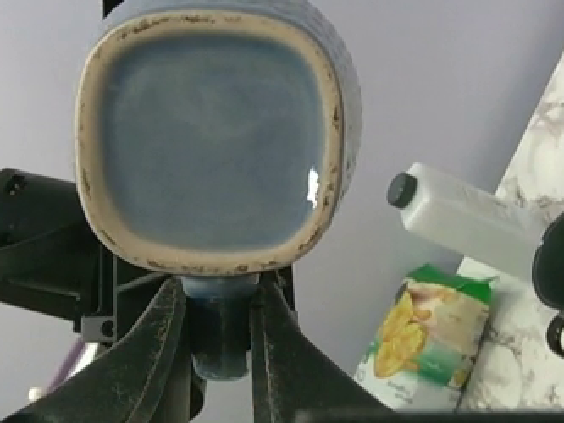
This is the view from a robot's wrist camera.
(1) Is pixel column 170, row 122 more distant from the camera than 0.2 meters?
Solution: No
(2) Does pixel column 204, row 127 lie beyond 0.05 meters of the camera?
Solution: Yes
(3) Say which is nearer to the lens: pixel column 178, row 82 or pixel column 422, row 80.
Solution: Pixel column 178, row 82
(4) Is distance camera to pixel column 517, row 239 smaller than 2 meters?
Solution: Yes
